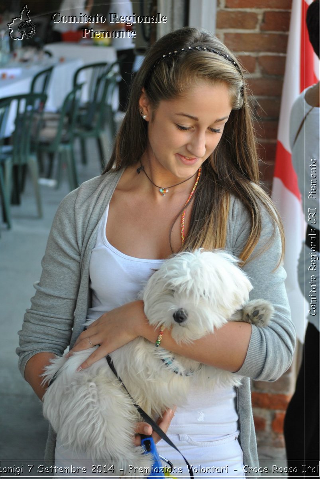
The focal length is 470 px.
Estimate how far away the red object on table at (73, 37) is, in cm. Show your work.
Edge pixels: (61, 36), (82, 35)
Real size ≈ 32.9 cm
Apparent size = √((82 - 61)² + (36 - 35)²) = 21 px
Depth = focal length · real size / apparent size = 470 · 32.9 / 21 = 736.3 cm
